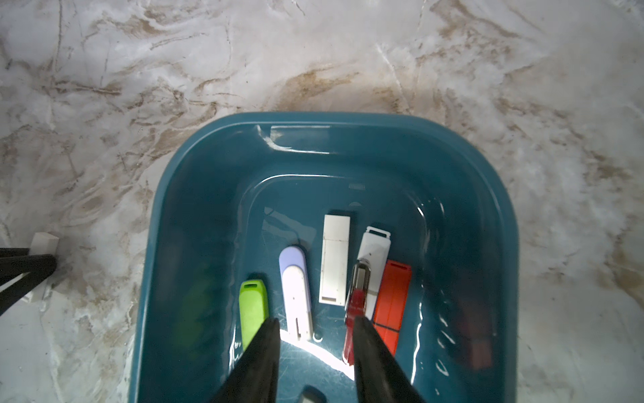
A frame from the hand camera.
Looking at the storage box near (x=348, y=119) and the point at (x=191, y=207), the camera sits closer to the storage box near (x=348, y=119).
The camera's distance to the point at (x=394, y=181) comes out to 15.2 cm.
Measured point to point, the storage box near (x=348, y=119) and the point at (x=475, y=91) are 11.4 cm apart.
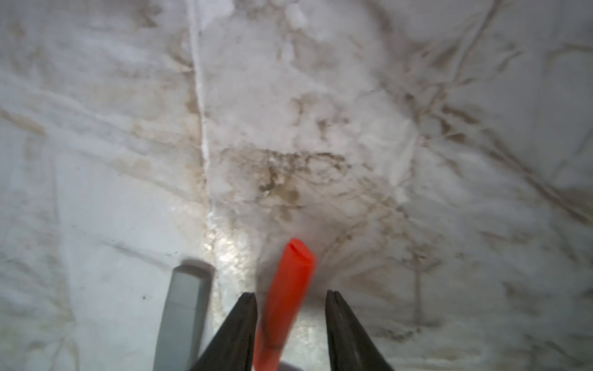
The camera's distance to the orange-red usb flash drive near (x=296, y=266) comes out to 9.2 cm.
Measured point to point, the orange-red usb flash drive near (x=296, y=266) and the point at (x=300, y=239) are 1.2 cm apart.
